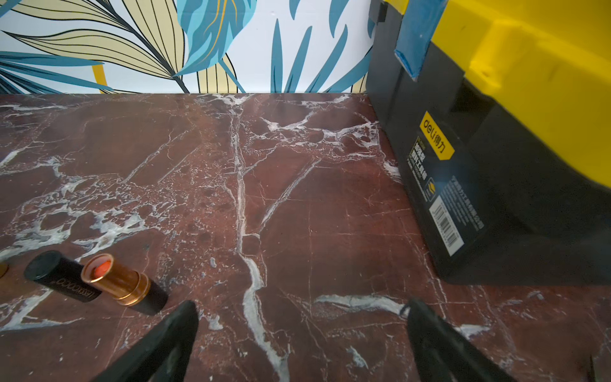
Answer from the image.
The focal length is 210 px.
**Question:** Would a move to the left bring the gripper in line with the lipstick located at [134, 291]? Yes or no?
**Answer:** Yes.

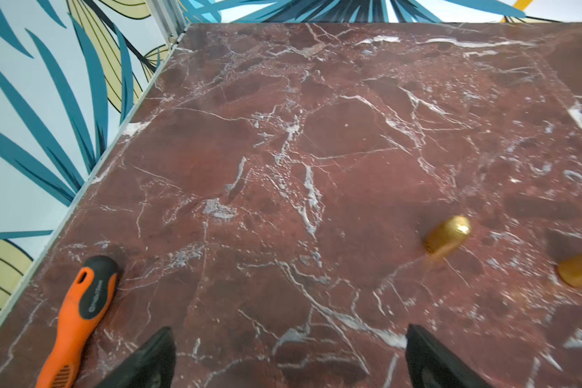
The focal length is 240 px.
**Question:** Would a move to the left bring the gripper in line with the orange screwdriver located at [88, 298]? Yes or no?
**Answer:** Yes.

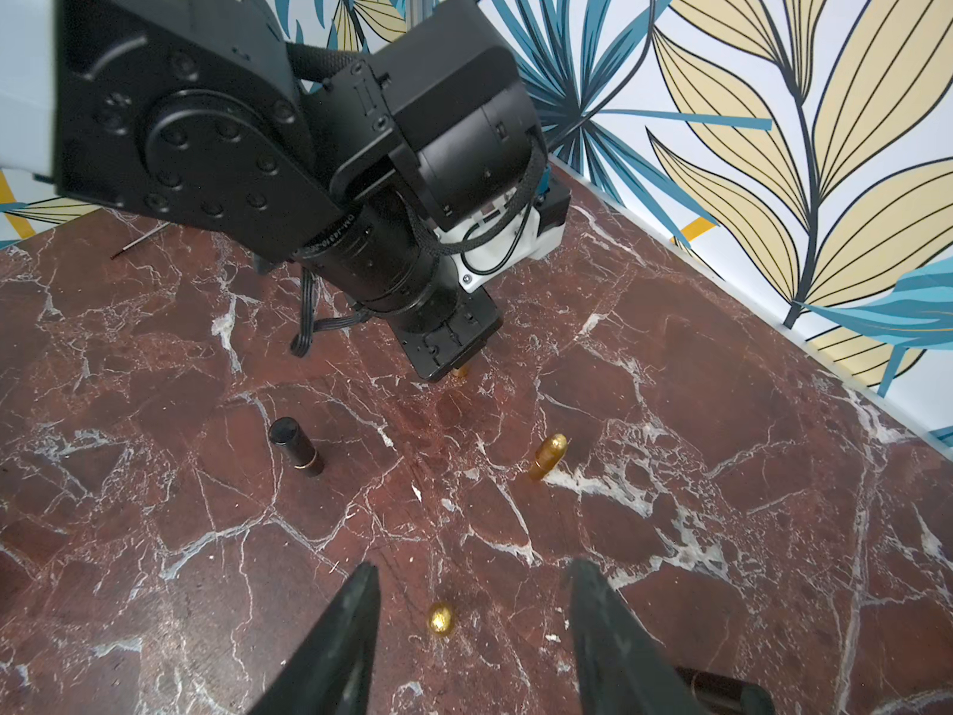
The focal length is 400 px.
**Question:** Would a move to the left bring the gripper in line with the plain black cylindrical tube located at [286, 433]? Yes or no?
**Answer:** Yes.

